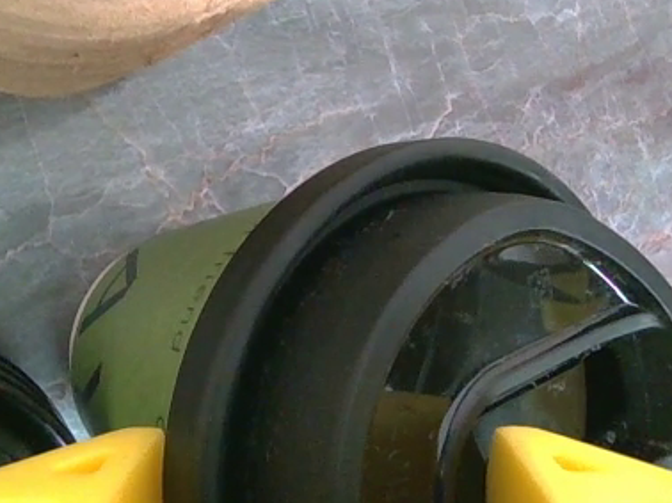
What's the spatial distance between the point at (329, 11) and the black lid near (344, 381), in cm? -> Close to 16.9 centimeters.
What's the spatial distance between the point at (639, 450) and the point at (544, 269), in cm? -> Close to 3.7 centimeters.
What's the spatial distance between the point at (180, 112) and the point at (656, 125), in cm? -> Close to 23.9 centimeters.
What's the spatial distance between the point at (6, 491) and the point at (436, 48), in cm? -> Close to 21.3 centimeters.
How much further from the lens than the black lid near (344, 381) is the point at (180, 112), in cm? -> 11.3 centimeters farther.
How much more distant than the point at (639, 450) is the point at (436, 48), in cm? -> 13.4 centimeters behind.
